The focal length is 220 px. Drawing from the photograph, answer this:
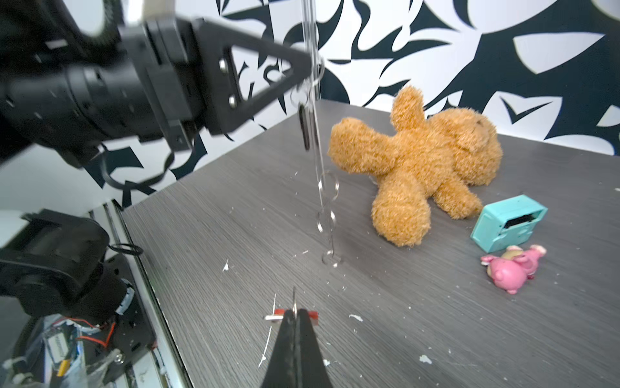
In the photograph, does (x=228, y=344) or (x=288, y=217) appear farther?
(x=288, y=217)

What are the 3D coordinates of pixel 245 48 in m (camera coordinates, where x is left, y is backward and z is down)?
(0.034, -0.146, -0.093)

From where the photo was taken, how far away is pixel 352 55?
0.70 m

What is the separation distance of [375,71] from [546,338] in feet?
2.19

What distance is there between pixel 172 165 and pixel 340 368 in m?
0.60

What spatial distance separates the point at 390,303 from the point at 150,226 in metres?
0.46

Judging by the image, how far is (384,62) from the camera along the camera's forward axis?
0.64 metres

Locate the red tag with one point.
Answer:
(312, 315)

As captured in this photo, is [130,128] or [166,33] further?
[130,128]

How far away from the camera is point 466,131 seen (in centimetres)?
34.2

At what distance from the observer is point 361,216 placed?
1.247ft

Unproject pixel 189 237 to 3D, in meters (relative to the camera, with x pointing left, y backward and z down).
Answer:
(0.200, -0.408, 0.073)

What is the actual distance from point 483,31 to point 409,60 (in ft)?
0.52

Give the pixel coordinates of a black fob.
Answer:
(304, 129)

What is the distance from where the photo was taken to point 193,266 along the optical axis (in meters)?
0.36

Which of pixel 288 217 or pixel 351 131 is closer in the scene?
pixel 351 131

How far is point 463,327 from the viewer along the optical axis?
24.3 centimetres

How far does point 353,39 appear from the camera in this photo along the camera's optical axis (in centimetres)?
67.5

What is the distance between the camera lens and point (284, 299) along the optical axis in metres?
0.30
